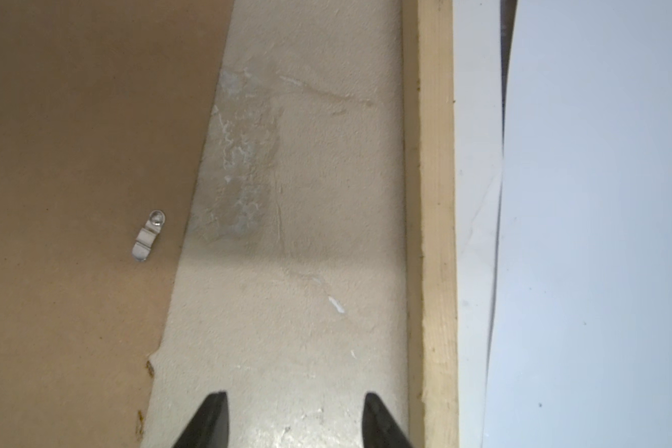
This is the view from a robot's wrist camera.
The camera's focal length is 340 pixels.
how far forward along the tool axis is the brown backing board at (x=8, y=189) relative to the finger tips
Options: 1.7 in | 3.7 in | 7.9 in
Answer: 3.7 in
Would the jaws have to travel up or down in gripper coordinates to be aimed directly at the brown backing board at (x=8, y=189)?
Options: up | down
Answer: up
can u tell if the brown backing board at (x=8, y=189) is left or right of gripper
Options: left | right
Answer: left
